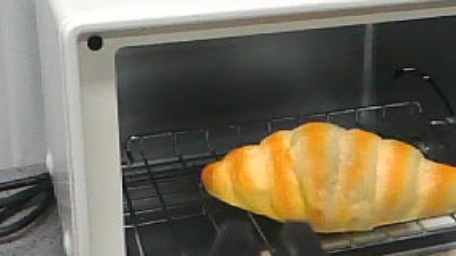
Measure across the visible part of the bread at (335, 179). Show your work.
True span: about 6.0 cm
Endpoints: (325, 231), (345, 129)
Span in the image = sqrt((345 - 325)^2 + (231 - 129)^2) = 104 px
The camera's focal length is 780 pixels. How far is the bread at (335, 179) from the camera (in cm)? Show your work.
Depth = focal length * true span / span in the image = 780 * 6.0 / 104 = 45.0 cm
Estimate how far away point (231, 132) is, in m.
0.65
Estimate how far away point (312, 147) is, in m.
0.45
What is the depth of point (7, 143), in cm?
71.6
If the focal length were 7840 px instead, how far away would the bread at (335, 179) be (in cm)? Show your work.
Depth = focal length * true span / span in the image = 7840 * 6.0 / 104 = 452.3 cm
